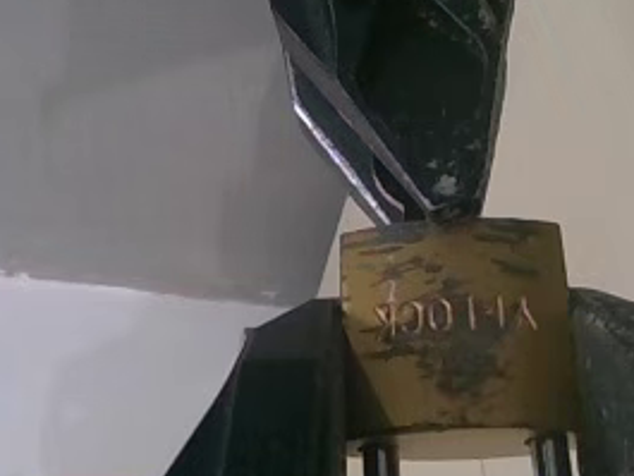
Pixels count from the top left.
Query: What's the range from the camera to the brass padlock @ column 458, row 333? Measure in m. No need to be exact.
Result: 0.09m
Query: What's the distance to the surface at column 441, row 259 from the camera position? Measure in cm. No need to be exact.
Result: 9cm
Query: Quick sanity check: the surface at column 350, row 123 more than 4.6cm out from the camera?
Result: Yes
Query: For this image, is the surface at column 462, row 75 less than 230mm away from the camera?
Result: Yes
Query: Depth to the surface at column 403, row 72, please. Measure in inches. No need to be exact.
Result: 4in
